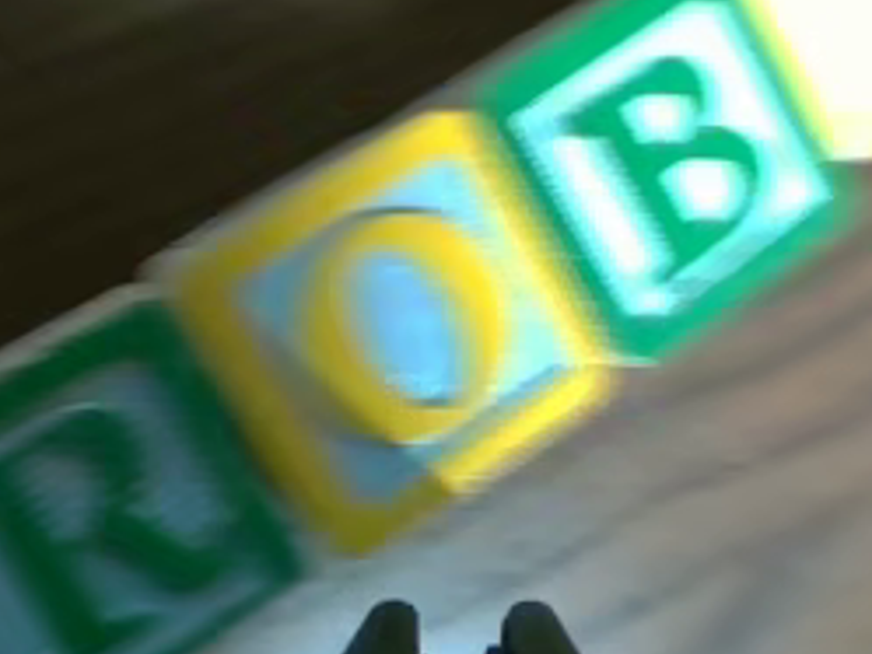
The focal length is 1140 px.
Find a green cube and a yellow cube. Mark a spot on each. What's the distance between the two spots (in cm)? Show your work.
Green cube: at (40, 508), depth ≈ 8.8 cm
Yellow cube: at (390, 330), depth ≈ 9.7 cm
Difference across the image ≈ 3.0 cm
Depth difference = 9.7 − 8.8 = 0.9 cm
Total distance = √(difference across the image² + depth difference²) = √(3.0² + 0.9²) = 3.1 cm
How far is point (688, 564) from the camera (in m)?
0.141
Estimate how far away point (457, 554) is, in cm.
13.1
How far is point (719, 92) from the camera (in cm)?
10.7
